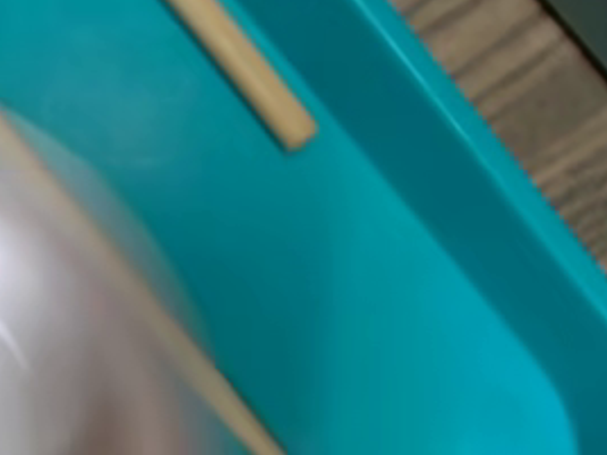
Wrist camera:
Which lies at the greater depth: the spot at (497, 1) or the spot at (164, 424)?

In terms of distance to the camera, between the spot at (497, 1) and the spot at (164, 424) the larger belongs to the spot at (497, 1).

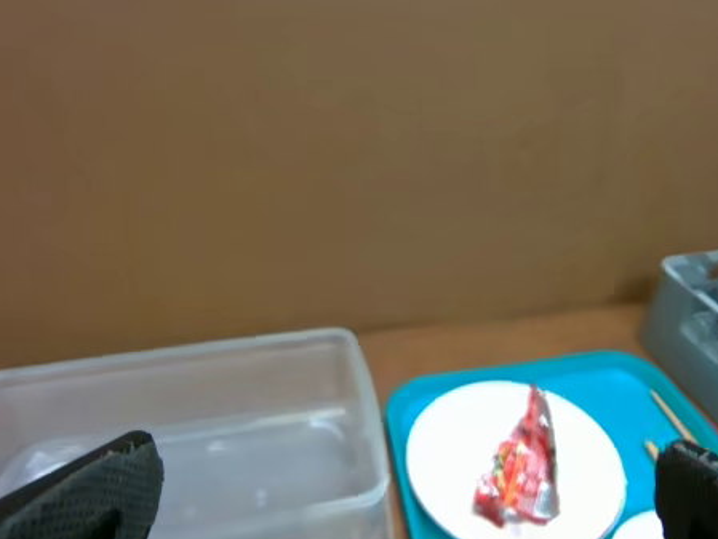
Which lies at the greater depth: the spot at (245, 215) or the spot at (0, 405)?

In terms of distance to the camera, between the spot at (245, 215) and the spot at (0, 405) the larger belongs to the spot at (245, 215).

